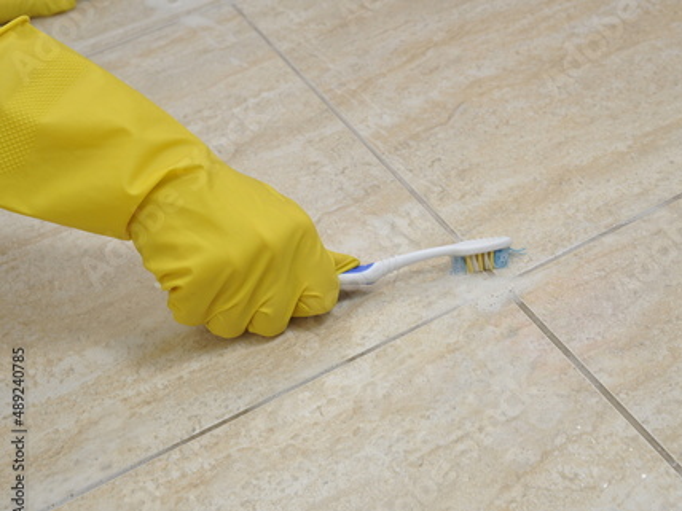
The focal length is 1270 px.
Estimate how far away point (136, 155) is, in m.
0.576
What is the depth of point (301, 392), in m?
0.624
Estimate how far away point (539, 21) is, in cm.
81.7
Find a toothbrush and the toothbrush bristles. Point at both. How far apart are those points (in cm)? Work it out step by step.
Toothbrush: at (458, 252), depth ≈ 65.9 cm
Toothbrush bristles: at (480, 261), depth ≈ 66.6 cm
Gap in the image plane ≈ 1.3 cm
Depth gap = 66.6 - 65.9 = 0.7 cm
Total distance = √(gap in the image plane² + depth gap²) = √(1.3² + 0.7²) = 1.5 cm
